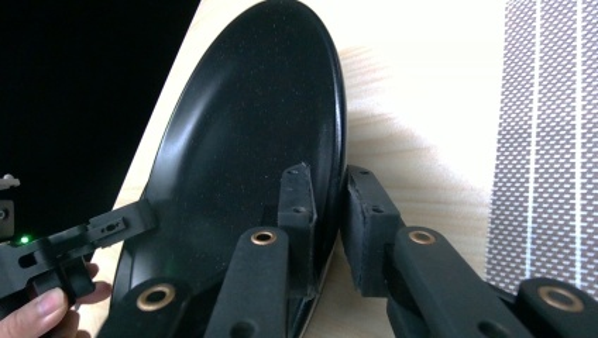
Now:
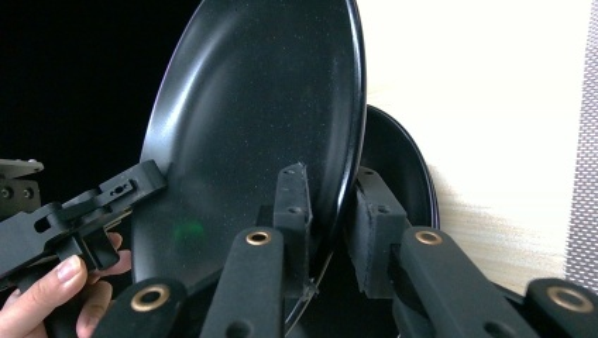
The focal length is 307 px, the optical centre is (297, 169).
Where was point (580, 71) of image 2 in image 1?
[498, 38]
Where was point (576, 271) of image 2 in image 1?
[493, 275]
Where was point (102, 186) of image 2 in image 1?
moved
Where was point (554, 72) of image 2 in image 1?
[473, 41]
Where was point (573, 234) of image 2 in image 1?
[491, 230]
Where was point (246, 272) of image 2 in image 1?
on the gripper
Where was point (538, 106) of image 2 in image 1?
[456, 81]
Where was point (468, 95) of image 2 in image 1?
[388, 73]
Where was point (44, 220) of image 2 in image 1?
moved
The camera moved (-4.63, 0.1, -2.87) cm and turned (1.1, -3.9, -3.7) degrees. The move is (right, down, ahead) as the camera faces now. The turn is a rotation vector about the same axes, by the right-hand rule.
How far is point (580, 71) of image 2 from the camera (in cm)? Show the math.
Match in image 1: (498, 38)
Lens distortion: small
Corrected for the turn = (498, 38) rotated by (-1.1, 3.9, 3.7) degrees = (536, 53)
Disparity in x = 536 - 580 = -44 px
Pixels from centre = 536 - 297 = 239 px
Depth = (focal length * move right - pixels from centre * move ahead) / disparity = (307 * (-4.63) - 239 * (-2.87)) / (-44) = (-1421.41 - (-685.93)) / (-44) = -735.48 / (-44) = 16.7 cm
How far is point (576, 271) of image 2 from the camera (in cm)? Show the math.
Match in image 1: (493, 275)
Lens distortion: small
Corrected for the turn = (493, 275) rotated by (-1.1, 3.9, 3.7) degrees = (517, 301)
Disparity in x = 517 - 576 = -59 px
Pixels from centre = 517 - 297 = 220 px
Depth = (focal length * move right - pixels from centre * move ahead) / disparity = (307 * (-4.63) - 220 * (-2.87)) / (-59) = (-1421.41 - (-631.4)) / (-59) = -790.01 / (-59) = 13.4 cm
